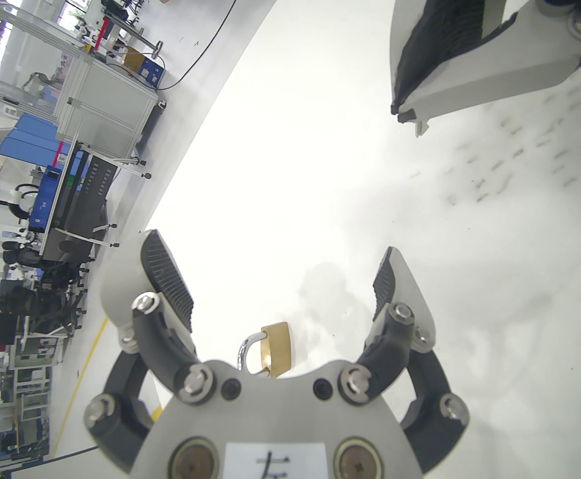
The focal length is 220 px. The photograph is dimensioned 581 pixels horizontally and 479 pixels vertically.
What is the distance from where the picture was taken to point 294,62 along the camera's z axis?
0.887 feet

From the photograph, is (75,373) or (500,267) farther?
(75,373)

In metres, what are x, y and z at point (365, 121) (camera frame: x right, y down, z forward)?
(0.079, -0.114, 0.204)

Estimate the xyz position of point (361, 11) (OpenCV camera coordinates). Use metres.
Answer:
(0.088, -0.256, 0.224)

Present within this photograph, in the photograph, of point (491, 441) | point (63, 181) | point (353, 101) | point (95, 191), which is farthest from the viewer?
point (95, 191)

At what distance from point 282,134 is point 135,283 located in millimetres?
242

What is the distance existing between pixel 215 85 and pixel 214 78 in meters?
0.091

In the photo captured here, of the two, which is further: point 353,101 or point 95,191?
point 95,191

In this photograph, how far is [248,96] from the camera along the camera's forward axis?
314mm

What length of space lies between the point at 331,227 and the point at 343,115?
0.383 feet

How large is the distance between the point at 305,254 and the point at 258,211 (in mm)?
87

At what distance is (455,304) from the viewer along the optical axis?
146mm

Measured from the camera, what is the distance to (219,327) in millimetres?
279

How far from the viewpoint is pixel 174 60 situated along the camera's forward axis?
2.574 m

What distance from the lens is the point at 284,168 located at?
255 millimetres

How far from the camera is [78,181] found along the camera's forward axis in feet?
6.837

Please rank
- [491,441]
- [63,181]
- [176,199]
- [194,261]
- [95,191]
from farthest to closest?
[95,191], [63,181], [176,199], [194,261], [491,441]

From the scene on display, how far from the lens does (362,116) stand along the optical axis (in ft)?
0.675

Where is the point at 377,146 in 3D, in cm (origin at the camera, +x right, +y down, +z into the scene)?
(8.6, -8.4, 19.3)

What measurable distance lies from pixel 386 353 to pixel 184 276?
0.330m

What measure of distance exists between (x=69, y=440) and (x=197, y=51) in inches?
224.62

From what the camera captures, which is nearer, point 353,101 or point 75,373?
point 353,101

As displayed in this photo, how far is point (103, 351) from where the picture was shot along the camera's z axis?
2436 mm
